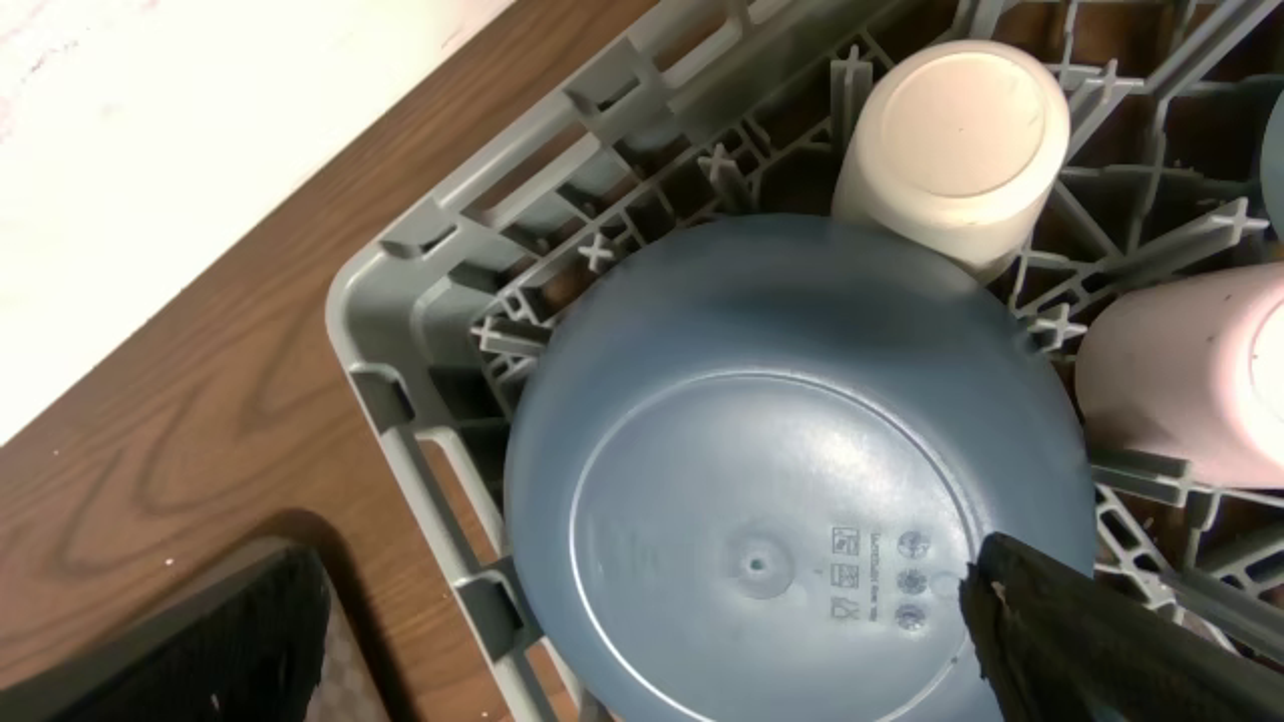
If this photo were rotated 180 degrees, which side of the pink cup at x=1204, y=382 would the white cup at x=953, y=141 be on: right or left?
right
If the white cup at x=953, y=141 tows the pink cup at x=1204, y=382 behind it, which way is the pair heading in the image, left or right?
left
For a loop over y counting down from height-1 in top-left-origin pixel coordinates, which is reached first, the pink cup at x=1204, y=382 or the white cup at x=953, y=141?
the pink cup
